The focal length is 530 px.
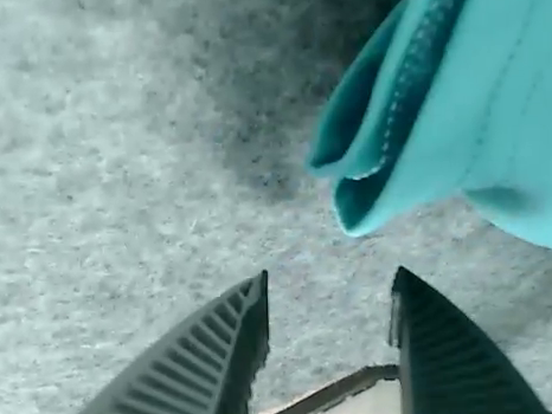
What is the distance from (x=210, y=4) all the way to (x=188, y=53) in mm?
10

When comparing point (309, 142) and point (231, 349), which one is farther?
point (309, 142)

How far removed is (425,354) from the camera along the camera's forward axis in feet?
0.32

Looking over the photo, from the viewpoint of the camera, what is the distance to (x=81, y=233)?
130mm

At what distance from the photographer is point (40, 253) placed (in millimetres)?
133

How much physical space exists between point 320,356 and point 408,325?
0.09 meters

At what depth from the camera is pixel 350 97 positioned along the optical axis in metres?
0.10

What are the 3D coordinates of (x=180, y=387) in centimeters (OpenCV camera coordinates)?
(-1.6, 3.0, 9.2)

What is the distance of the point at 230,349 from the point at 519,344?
6.49 inches

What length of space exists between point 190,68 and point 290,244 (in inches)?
2.36

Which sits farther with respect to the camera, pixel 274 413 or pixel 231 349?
pixel 274 413

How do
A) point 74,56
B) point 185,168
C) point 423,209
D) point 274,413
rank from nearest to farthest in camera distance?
point 74,56, point 185,168, point 423,209, point 274,413

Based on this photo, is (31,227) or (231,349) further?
(31,227)

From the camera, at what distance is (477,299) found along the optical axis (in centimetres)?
18.5

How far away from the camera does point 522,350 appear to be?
0.22 meters

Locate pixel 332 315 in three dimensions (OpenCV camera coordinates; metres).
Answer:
(0.018, 0.036, 0.175)

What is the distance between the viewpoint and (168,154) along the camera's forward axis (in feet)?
0.38

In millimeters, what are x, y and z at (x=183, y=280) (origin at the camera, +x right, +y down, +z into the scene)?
(-25, 20, 149)

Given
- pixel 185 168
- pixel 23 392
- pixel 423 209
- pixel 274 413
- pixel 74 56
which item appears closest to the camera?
pixel 74 56

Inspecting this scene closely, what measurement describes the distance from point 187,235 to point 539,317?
14.7 centimetres

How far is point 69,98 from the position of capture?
0.10 metres

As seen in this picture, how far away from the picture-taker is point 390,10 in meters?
0.10

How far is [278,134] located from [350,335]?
0.10m
